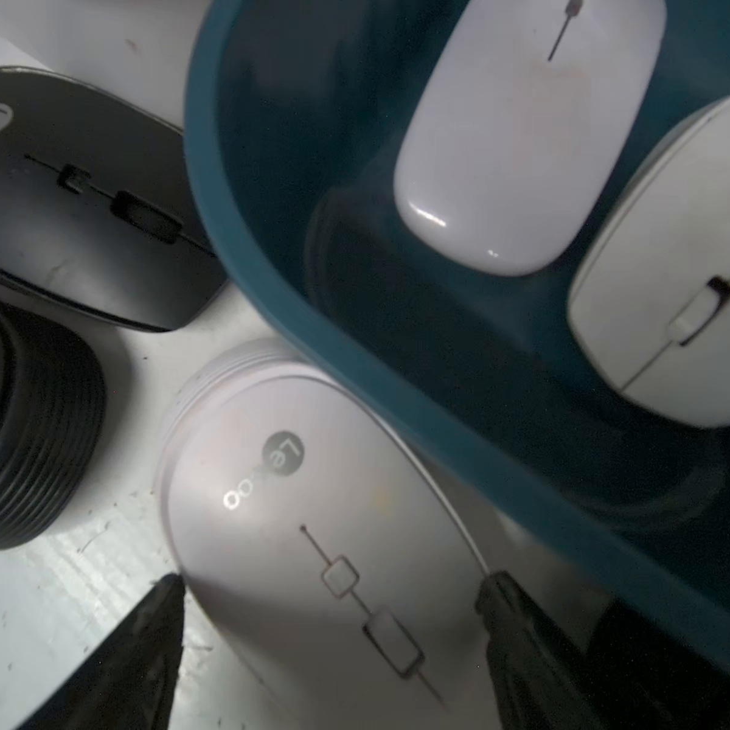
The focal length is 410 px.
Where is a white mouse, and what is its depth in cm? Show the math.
Position in the image: (534, 92)
Endpoints: (432, 75), (618, 156)
Size in the image = √((618 − 432)² + (156 − 75)²) = 203 px
Actual size ≈ 5.5 cm
Depth = focal length × actual size ÷ size in the image = 410 × 5.5 ÷ 203 = 11.1 cm
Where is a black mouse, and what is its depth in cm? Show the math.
Position in the image: (47, 176)
Endpoints: (38, 294), (112, 96)
Size in the image = √((112 − 38)² + (294 − 96)²) = 211 px
Actual size ≈ 5.7 cm
Depth = focal length × actual size ÷ size in the image = 410 × 5.7 ÷ 211 = 11.1 cm
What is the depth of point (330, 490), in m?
0.09
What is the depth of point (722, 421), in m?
0.10
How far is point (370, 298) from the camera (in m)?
0.12
